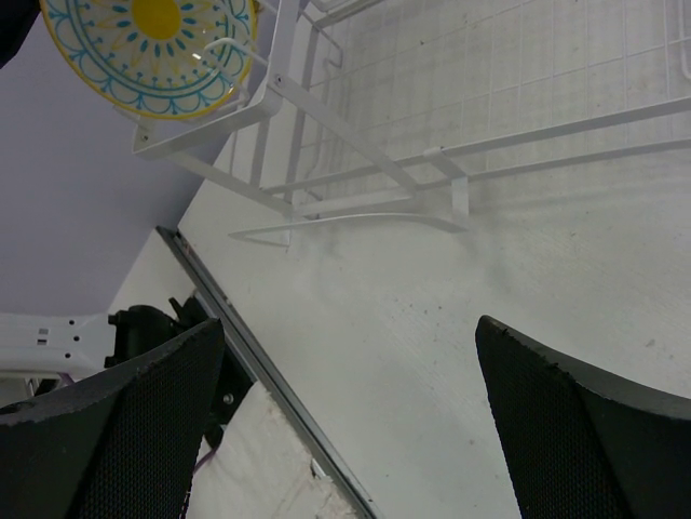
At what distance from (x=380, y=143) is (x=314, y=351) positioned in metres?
0.257

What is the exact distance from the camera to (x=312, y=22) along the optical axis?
0.551 meters

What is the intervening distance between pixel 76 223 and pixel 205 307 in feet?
0.907

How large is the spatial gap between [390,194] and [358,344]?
163mm

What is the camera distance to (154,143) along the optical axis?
1.019 feet

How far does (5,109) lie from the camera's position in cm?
55.2

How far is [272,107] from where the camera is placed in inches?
9.69

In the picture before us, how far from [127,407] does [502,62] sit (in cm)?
46.3

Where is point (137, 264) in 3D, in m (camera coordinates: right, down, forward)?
(-0.398, -0.003, 0.777)

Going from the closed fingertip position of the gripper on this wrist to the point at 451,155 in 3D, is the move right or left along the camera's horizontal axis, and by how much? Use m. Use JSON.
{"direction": "right", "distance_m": 0.077}

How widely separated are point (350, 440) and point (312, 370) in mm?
90

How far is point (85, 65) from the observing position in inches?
10.91

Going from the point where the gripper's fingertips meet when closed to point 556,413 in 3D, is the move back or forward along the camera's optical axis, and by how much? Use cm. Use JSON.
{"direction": "back", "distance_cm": 5.8}

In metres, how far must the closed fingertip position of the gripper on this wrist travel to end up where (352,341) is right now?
0.321

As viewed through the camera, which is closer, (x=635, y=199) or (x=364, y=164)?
(x=635, y=199)

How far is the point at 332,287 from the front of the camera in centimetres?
49.8

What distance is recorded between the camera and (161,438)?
10.0 centimetres

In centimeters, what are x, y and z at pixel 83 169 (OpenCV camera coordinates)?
(-41.6, -14.9, 64.6)

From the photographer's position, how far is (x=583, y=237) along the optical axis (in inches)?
13.75

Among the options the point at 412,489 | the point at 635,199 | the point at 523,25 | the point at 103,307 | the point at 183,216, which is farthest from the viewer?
the point at 103,307

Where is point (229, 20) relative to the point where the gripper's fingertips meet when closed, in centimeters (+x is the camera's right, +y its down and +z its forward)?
(-8.8, -19.5, 15.3)

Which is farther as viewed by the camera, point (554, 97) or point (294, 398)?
point (294, 398)

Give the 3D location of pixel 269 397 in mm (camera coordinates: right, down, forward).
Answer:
(-102, 157, 510)

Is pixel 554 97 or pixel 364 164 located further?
pixel 364 164

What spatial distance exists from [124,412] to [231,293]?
537 mm

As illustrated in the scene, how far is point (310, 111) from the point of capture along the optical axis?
26.9cm

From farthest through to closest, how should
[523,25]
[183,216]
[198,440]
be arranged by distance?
1. [183,216]
2. [523,25]
3. [198,440]
